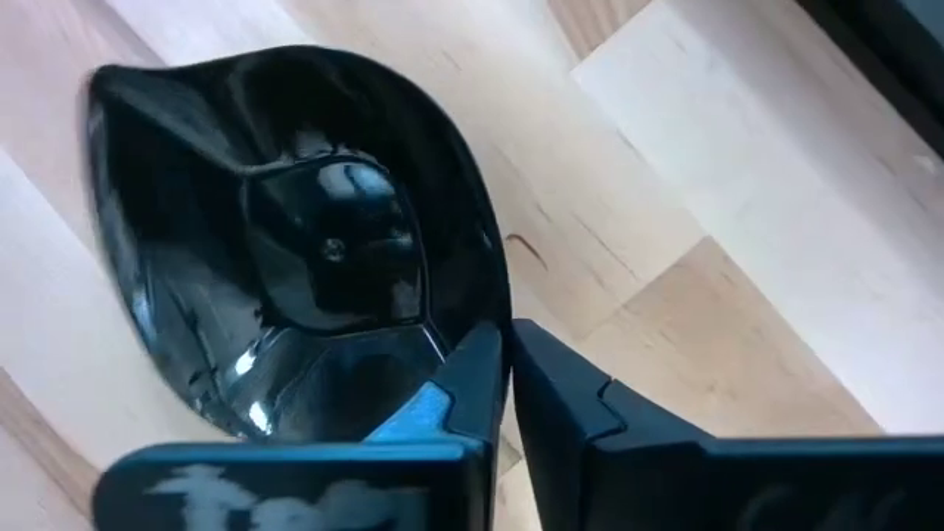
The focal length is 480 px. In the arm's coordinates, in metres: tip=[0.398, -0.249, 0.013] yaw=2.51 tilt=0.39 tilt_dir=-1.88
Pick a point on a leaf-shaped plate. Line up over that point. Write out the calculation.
Leaf-shaped plate: pixel (295, 252)
Spot straight below the gripper: (518, 334)
Error right in the picture ≈ -0.056 m
Error up in the picture ≈ 0.021 m
Picture right, in the arm's axes = (cos(yaw), sin(yaw)) = (cos(2.51), sin(2.51)) = (-0.807, 0.590)
Picture up, in the arm's axes = (-sin(yaw), cos(yaw)) = (-0.590, -0.807)
Move = error right · picture right + error up · picture up = -0.056 · (-0.807, 0.590) + 0.021 · (-0.590, -0.807) = (0.033, -0.050) m
New position = tip + move = (0.398, -0.249) + (0.033, -0.050) = (0.431, -0.299) m
Distance to move = √(0.033² + (-0.050)²) = 0.060 m
Lined up already (within 0.02 m)? 0.060 ≥ 0.02, so no
